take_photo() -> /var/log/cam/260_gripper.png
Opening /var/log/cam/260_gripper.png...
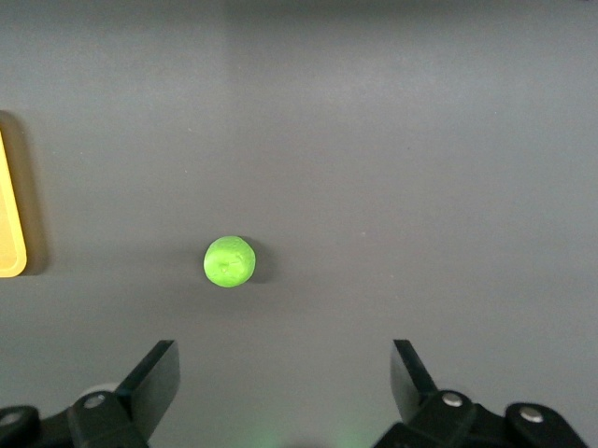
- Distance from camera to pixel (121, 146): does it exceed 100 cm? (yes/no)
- no
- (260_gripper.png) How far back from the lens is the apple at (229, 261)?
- Roughly 51.8 cm from the viewpoint.
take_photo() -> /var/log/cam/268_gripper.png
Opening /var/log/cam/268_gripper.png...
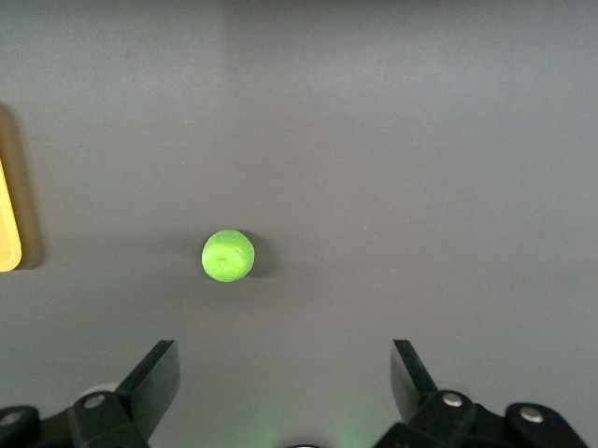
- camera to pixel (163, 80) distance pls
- About 51.6 cm from the camera.
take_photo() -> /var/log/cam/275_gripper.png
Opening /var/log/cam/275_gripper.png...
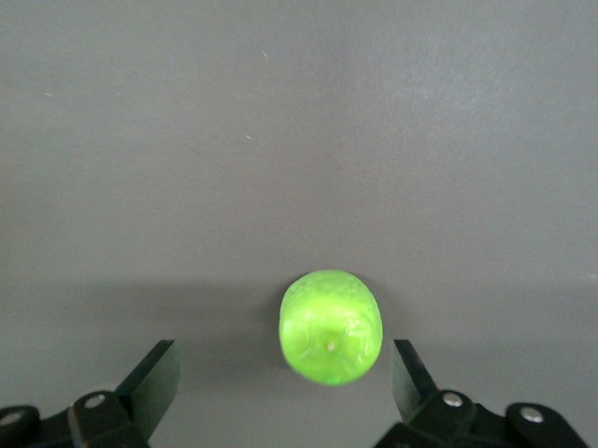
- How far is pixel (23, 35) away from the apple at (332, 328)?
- roughly 32.7 cm
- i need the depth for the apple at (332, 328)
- Maybe 22.4 cm.
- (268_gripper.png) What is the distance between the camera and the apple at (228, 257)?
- It's 51.0 cm away.
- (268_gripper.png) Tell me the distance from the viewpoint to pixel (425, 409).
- Estimated at 10.3 cm.
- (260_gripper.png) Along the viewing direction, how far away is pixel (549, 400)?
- The depth is 63.1 cm.
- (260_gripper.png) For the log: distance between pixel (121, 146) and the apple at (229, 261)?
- Approximately 24.9 cm.
